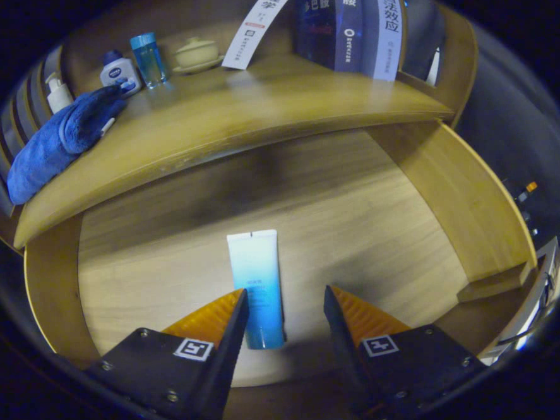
The range from the camera to the white-to-blue tube at (259,282) is 0.17m.
The distance between the camera and the open drawer at (320,212) comes out to 0.22m.
Looking through the camera, the countertop at (257,114) is about 0.13m away.
The vector from the countertop at (257,114) to the open drawer at (320,212) has a length of 0.13m.
Point (438,170) has a depth from the camera of 0.17m.
The distance from point (269,63) to the white-to-blue tube at (259,282) is 0.32m.
The camera is separated from point (220,294) by 0.18m.
